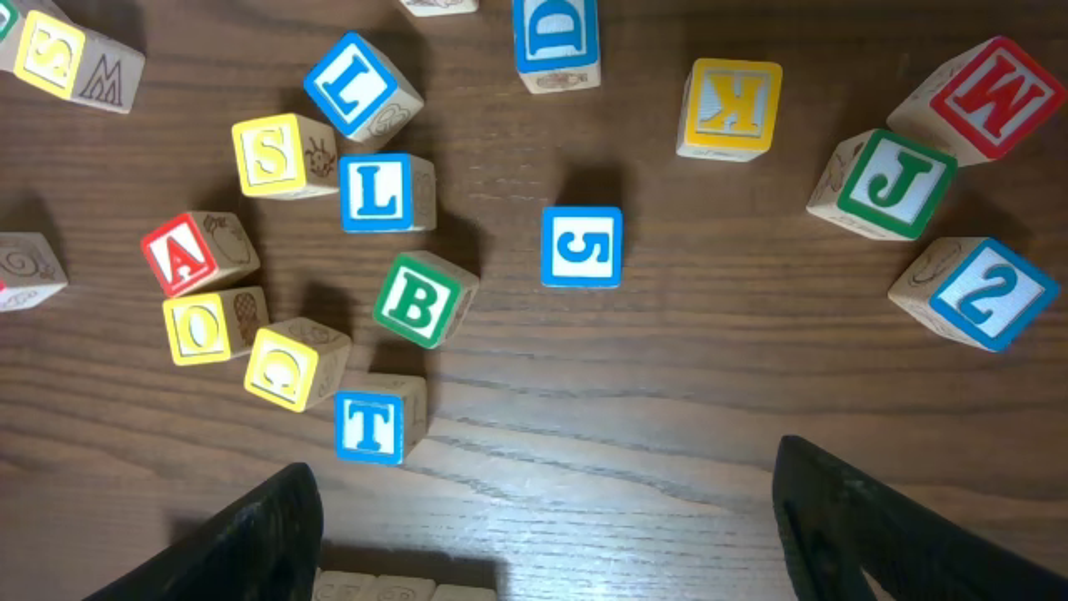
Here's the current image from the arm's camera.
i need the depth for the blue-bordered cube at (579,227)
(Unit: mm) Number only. 203
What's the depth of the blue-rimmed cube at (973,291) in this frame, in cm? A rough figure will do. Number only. 18
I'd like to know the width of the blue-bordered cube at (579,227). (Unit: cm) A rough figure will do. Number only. 3
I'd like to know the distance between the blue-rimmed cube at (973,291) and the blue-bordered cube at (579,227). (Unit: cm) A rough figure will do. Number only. 14
